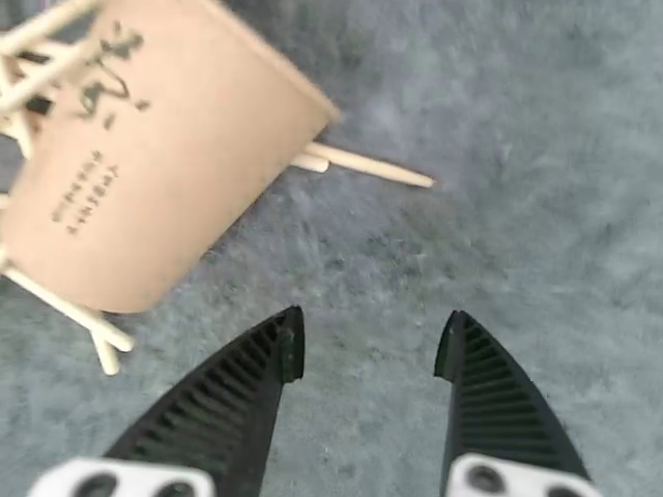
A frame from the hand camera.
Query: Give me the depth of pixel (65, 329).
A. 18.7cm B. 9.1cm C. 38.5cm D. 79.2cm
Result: A
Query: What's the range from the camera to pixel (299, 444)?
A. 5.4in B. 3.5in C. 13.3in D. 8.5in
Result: D
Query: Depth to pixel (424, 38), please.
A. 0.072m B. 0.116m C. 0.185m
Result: C
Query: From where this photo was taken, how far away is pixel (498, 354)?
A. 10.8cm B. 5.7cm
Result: A
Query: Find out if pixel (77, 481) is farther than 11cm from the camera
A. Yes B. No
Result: B
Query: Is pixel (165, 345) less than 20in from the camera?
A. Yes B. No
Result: A
